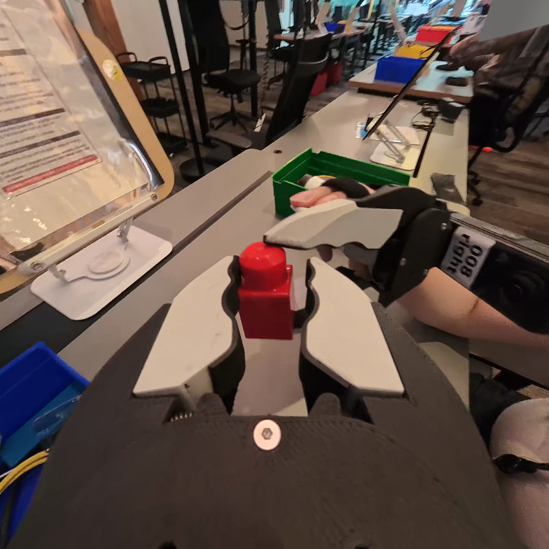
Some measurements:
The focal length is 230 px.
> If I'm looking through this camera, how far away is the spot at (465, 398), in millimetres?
The depth of the spot at (465, 398) is 338 millimetres.
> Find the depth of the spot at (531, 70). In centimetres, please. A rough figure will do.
Relative to the camera, the spot at (531, 70) sits at a depth of 123 centimetres.
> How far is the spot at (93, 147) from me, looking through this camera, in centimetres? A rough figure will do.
From where the picture was taken, the spot at (93, 147) is about 34 centimetres away.
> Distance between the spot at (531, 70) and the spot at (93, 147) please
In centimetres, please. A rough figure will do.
The distance of the spot at (531, 70) from the spot at (93, 147) is about 207 centimetres.
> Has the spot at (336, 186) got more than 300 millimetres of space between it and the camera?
no
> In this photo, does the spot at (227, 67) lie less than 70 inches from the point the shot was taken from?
no
